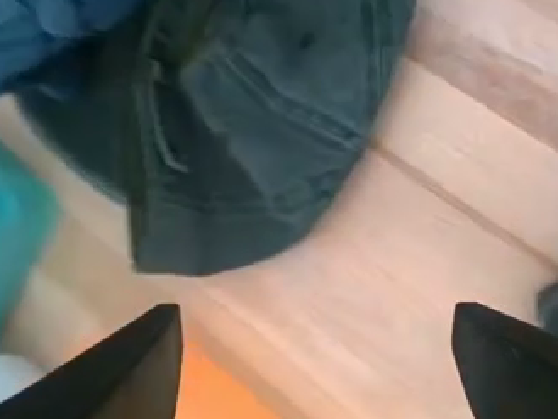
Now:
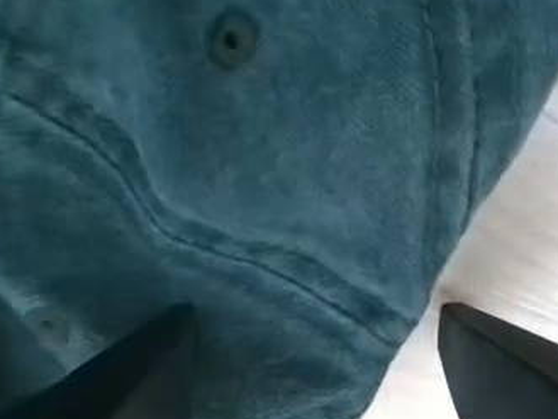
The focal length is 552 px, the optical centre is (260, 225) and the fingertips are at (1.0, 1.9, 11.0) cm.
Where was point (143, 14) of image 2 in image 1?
[277, 37]
